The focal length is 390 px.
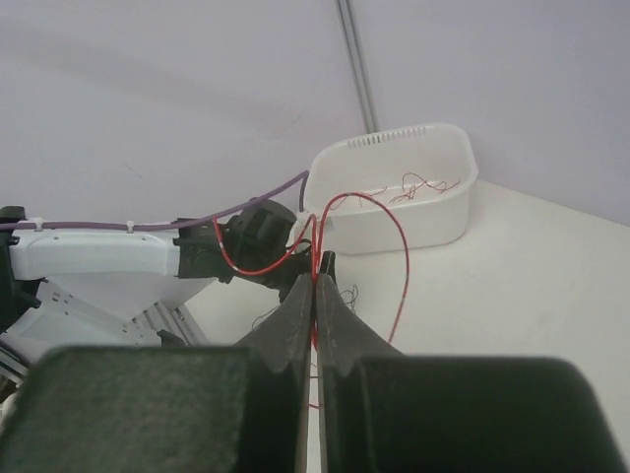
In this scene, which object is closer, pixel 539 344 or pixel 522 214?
pixel 539 344

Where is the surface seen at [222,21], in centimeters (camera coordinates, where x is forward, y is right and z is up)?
(76.5, -19.6, 43.8)

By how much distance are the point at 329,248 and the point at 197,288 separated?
1.166 ft

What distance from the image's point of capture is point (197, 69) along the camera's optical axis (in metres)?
0.78

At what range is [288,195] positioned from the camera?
1.04 meters

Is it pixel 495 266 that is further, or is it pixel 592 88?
pixel 495 266

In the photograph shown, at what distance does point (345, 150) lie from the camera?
937 millimetres

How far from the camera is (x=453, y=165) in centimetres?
87.3

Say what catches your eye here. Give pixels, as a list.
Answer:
- red cable [407, 261]

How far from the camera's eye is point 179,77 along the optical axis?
760 mm

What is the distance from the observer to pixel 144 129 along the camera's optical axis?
75.8 centimetres

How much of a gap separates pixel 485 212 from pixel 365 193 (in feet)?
0.97

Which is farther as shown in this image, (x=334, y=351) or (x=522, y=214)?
(x=522, y=214)

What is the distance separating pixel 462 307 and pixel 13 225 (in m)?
0.65

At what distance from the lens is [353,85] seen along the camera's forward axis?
103.3 centimetres

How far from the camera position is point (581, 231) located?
0.72 metres

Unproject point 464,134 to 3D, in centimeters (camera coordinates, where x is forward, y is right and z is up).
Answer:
(81.2, 30.4, 22.2)

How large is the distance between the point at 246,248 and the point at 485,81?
58.0cm
